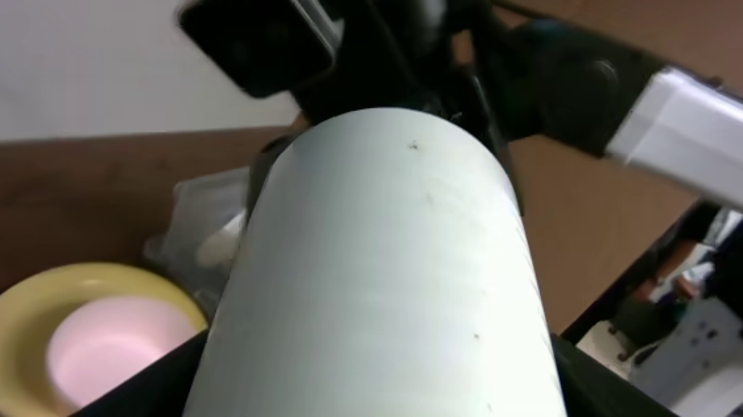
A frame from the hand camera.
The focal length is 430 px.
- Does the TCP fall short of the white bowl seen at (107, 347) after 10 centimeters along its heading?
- Yep.
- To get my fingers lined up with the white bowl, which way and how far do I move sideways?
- Left by 25.5 centimeters.
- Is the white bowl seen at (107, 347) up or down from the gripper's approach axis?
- Down.
